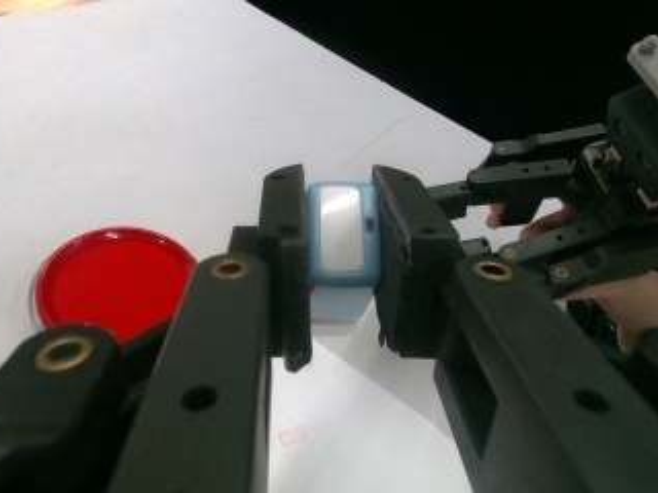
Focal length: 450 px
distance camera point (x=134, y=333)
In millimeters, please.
197mm
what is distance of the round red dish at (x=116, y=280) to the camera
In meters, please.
0.212m
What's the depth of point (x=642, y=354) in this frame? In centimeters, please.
6.5cm
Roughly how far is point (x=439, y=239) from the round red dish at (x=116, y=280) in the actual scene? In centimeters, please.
17.9cm
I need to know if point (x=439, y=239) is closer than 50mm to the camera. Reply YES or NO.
NO
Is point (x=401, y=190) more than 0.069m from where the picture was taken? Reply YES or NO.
YES
